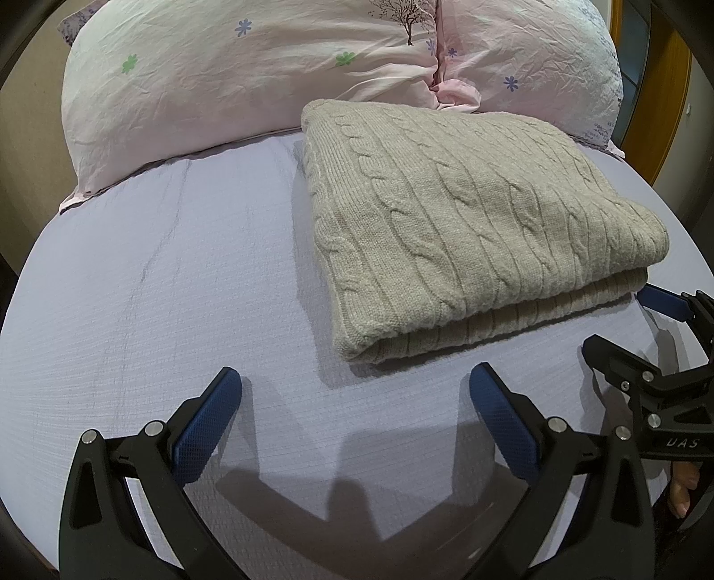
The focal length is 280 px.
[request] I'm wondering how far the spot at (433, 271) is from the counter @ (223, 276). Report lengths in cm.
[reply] I don't see the counter anywhere in the frame.
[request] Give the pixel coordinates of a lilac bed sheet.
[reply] (156, 290)
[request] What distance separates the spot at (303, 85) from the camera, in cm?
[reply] About 22.2 cm
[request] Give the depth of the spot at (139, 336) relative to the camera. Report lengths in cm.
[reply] About 11.8 cm
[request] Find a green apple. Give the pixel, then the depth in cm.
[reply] No green apple in view, so I can't say.
